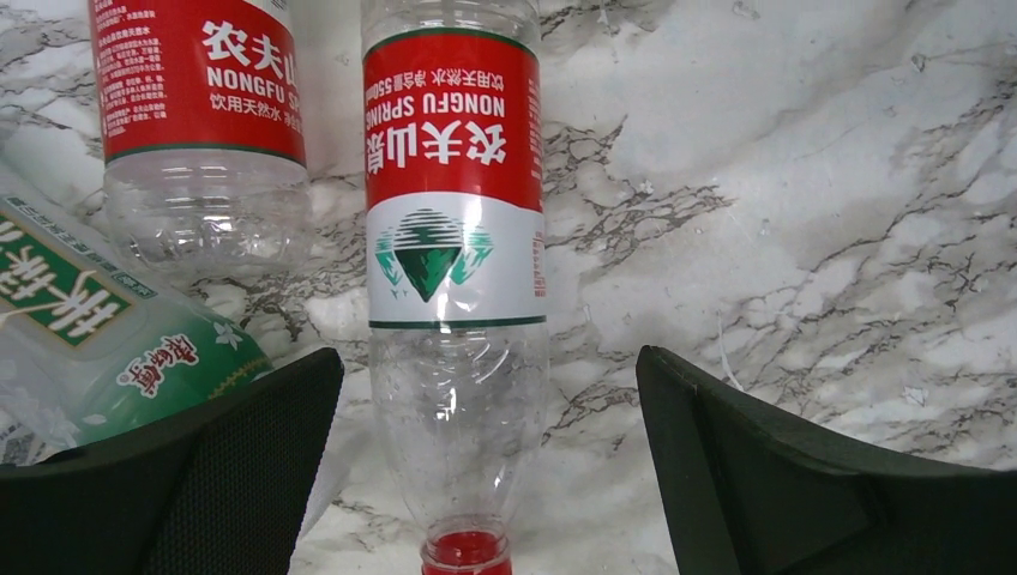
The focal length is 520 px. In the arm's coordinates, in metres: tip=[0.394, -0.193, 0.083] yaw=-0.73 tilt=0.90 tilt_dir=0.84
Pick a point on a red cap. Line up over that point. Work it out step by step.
Red cap: at (468, 551)
Spot straight below the gripper: (491, 351)
Offset right in the image ≈ -0.008 m
Offset up in the image ≈ -0.072 m
Image right, in the arm's axes = (cos(yaw), sin(yaw)) = (cos(-0.73), sin(-0.73)) = (0.745, -0.667)
Image up, in the arm's axes = (-sin(yaw), cos(yaw)) = (0.667, 0.745)
Move = offset right × image right + offset up × image up = -0.008 × (0.745, -0.667) + (-0.072) × (0.667, 0.745) = (-0.054, -0.048) m
New position = tip + move = (0.394, -0.193) + (-0.054, -0.048) = (0.340, -0.241) m
Length of the move = √((-0.054)² + (-0.048)²) = 0.072 m
Lined up before the move (within 0.02 m)? 0.072 ≥ 0.02, so no
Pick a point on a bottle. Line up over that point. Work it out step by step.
Bottle: at (457, 290)
Spot straight below the gripper: (491, 351)
Offset right in the image ≈ -0.010 m
Offset up in the image ≈ 0.020 m
Image right, in the arm's axes = (cos(yaw), sin(yaw)) = (cos(-0.73), sin(-0.73)) = (0.745, -0.667)
Image up, in the arm's axes = (-sin(yaw), cos(yaw)) = (0.667, 0.745)
Move = offset right × image right + offset up × image up = -0.010 × (0.745, -0.667) + 0.020 × (0.667, 0.745) = (0.006, 0.022) m
New position = tip + move = (0.394, -0.193) + (0.006, 0.022) = (0.400, -0.171) m
Length of the move = √(0.006² + 0.022²) = 0.023 m
Lined up before the move (within 0.02 m)? 0.023 ≥ 0.02, so no
